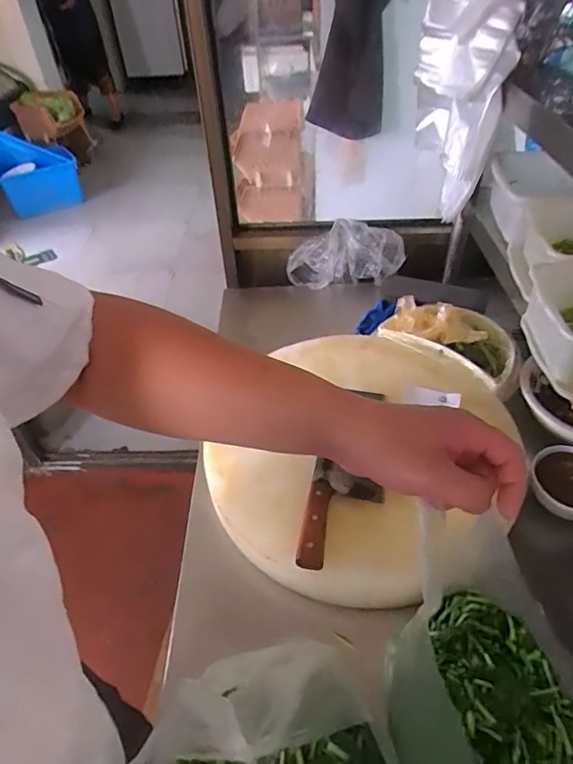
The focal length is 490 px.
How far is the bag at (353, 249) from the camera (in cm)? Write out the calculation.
Edge pixels: (286, 264), (405, 255)
True span ≈ 26.9 cm
Apparent span = √((405 - 286)² + (264 - 255)²) = 119 px
Depth = focal length × true span / apparent span = 490 × 26.9 / 119 = 110.8 cm
